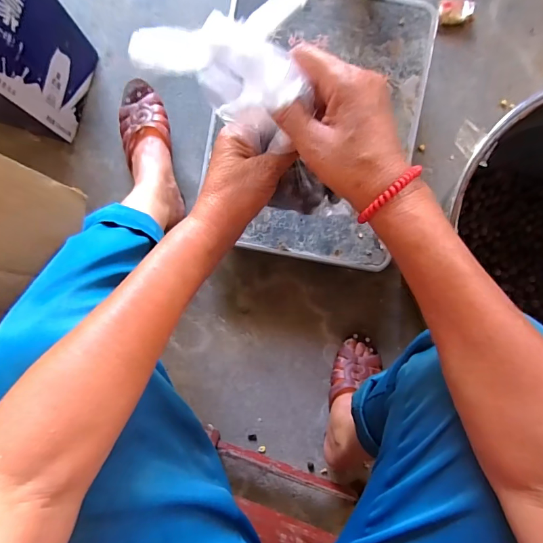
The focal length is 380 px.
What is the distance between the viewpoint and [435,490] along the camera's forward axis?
0.287 metres

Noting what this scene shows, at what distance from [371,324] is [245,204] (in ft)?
1.471

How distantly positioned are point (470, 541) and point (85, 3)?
0.937 meters

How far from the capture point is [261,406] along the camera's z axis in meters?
0.683

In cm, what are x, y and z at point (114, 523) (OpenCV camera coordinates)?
(-11.8, 18.9, 27.3)

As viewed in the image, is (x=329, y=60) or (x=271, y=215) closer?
(x=329, y=60)

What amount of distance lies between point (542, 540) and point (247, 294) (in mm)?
535

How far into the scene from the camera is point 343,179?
0.250 meters

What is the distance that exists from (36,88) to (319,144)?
0.544 meters

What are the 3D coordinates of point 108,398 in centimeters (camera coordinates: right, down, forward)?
(-10.7, 8.4, 24.5)

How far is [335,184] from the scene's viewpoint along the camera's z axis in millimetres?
253

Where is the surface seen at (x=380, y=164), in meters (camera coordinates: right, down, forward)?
(0.067, -0.065, 0.241)

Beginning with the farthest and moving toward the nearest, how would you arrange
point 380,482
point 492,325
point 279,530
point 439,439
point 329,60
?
point 279,530
point 380,482
point 439,439
point 329,60
point 492,325

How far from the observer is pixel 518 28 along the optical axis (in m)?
0.697

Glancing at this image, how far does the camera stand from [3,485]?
0.204 m

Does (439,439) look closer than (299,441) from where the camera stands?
Yes

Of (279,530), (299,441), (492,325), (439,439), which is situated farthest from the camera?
(299,441)

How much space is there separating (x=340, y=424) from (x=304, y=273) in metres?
0.265

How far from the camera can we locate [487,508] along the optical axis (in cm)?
26.2

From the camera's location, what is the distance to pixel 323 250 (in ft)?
1.972

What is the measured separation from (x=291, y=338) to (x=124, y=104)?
491mm

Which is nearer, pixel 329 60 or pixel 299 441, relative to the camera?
pixel 329 60

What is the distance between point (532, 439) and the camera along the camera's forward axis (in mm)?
215
